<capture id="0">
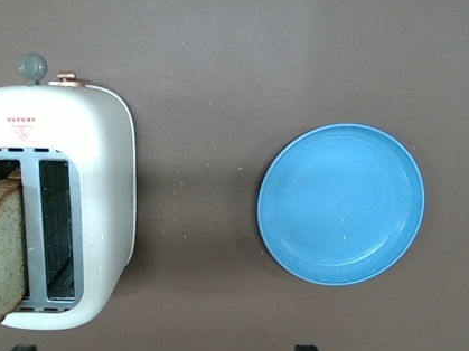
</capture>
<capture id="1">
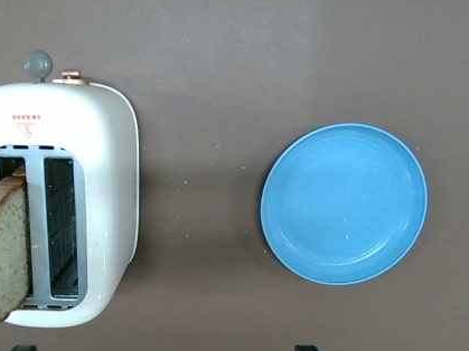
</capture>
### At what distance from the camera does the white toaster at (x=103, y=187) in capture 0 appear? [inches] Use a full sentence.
The camera is separated from the white toaster at (x=103, y=187) in capture 0 by 14.9 inches.

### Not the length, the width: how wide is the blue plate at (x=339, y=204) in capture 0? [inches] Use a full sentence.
The span of the blue plate at (x=339, y=204) in capture 0 from edge to edge is 7.8 inches.

